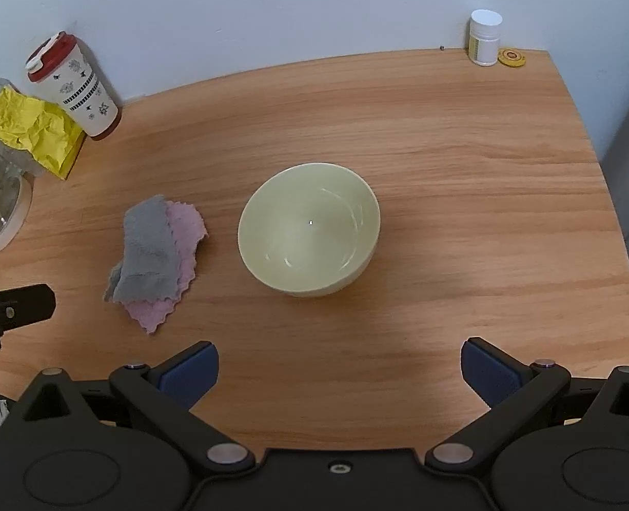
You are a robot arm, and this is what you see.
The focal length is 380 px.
camera range to the spot at pixel 167,70: 19.6 inches
distance camera to the spot at pixel 540,69: 15.4 inches
the spot at pixel 370,312 distance from viewpoint: 12.7 inches
the spot at pixel 132,176 z-depth: 18.5 inches
the spot at pixel 90,109 minus the spot at pixel 356,394 depth: 6.8 inches
